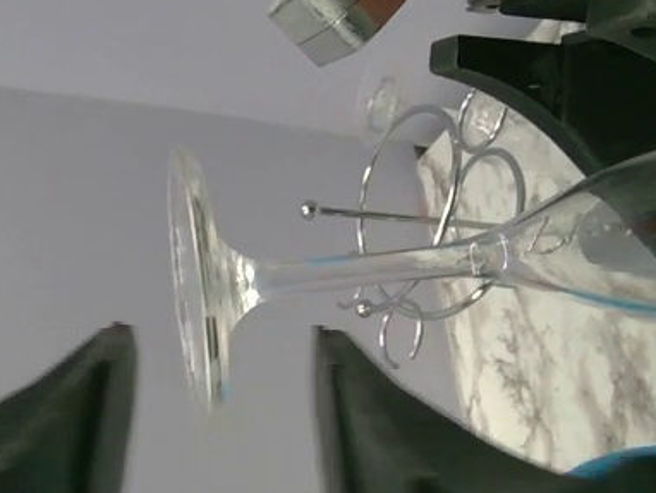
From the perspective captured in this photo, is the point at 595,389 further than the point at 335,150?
No

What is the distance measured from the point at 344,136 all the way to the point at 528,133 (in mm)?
276

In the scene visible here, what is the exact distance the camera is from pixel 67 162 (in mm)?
762

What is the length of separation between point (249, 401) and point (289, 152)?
34.1 cm

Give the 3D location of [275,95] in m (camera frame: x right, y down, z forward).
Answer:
(-0.067, -0.191, 0.854)

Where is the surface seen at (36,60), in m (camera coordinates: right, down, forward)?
(-0.334, -0.214, 0.744)

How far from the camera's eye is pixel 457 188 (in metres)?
0.85

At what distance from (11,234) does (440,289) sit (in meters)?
0.52

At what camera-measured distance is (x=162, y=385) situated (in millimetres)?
694

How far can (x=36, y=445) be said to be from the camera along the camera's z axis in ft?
0.26

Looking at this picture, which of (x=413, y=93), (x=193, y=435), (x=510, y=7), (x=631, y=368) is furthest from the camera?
(x=413, y=93)

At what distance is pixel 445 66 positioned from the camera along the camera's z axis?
0.22 meters

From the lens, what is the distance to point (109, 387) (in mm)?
118

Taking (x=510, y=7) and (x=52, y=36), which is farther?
(x=52, y=36)

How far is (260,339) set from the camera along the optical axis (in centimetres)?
76.2

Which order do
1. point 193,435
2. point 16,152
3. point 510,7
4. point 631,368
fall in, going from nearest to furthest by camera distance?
point 510,7
point 631,368
point 193,435
point 16,152

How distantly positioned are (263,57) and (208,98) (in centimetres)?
9.8

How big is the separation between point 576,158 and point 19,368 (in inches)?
22.96

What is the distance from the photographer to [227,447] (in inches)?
27.29

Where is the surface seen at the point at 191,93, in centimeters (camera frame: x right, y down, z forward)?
(-17.1, -19.1, 83.0)

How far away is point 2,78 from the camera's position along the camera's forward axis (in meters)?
0.76

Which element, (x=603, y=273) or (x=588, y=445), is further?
(x=588, y=445)

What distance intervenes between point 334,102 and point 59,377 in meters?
0.80
